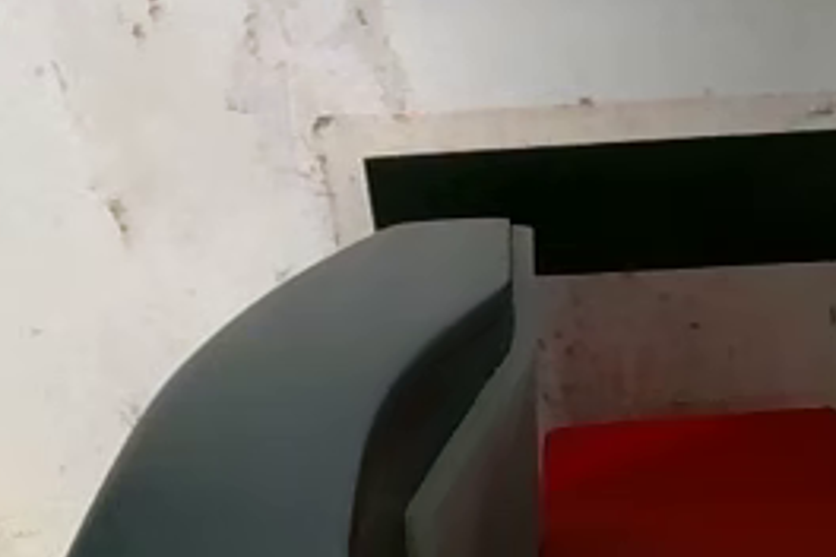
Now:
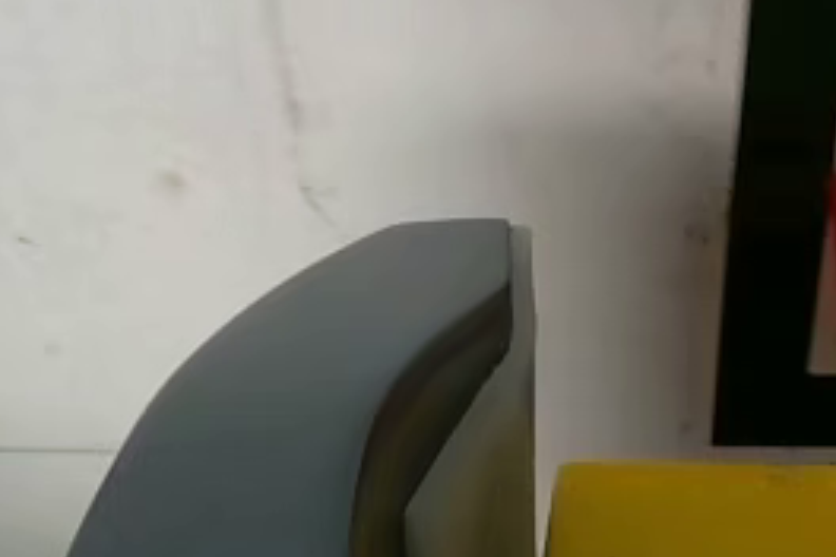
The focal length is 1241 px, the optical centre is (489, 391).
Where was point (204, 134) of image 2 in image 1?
out of view
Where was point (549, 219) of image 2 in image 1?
hidden
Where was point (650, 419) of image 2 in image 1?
out of view
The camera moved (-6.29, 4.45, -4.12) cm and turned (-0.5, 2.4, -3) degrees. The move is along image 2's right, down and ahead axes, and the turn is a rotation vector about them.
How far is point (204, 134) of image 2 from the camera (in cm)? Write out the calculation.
In image 1: out of view, so can't triangulate
Depth ≈ 22.3 cm
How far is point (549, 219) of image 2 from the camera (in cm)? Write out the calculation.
In image 1: hidden, so can't triangulate
Depth ≈ 22.9 cm
